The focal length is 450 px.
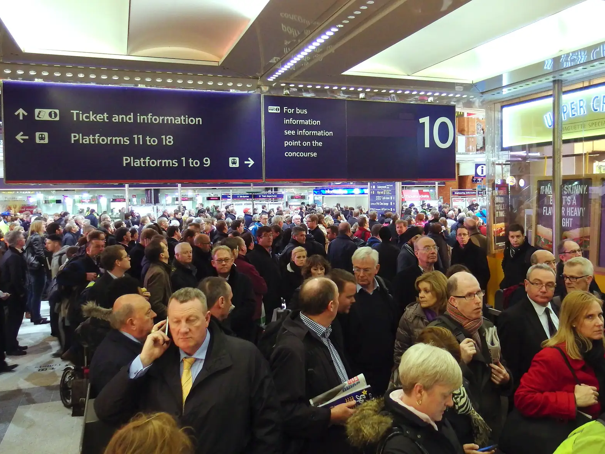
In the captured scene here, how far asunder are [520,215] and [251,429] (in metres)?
5.75

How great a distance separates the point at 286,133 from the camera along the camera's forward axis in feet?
14.3

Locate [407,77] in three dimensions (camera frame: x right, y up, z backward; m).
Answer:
(1.04, 1.49, -4.48)

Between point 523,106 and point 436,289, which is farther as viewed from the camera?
point 523,106

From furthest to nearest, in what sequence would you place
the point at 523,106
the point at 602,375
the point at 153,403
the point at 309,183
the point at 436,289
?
the point at 523,106 > the point at 309,183 > the point at 436,289 > the point at 602,375 > the point at 153,403

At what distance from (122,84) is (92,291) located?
205 cm

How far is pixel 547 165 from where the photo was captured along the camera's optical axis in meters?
6.32

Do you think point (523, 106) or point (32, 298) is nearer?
point (523, 106)

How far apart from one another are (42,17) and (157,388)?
2.77 meters

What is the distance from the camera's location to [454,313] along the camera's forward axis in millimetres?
3062

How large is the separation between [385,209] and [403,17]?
533 inches

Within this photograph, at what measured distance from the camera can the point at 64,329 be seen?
20.6 feet

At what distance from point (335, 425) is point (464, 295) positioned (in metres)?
1.19

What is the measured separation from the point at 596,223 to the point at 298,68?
426 centimetres

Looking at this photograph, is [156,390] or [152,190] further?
[152,190]

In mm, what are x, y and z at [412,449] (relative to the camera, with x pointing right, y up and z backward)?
(431, -876, -1778)

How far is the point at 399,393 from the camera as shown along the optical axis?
6.80 ft

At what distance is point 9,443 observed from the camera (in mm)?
4476

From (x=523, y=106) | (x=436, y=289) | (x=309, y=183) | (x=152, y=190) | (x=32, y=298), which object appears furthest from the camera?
(x=152, y=190)

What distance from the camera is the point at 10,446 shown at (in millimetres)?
4437

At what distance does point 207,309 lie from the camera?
2.50 m

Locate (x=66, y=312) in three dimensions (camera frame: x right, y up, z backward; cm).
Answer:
(-305, -111, -585)

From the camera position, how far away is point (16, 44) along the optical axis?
3.24m
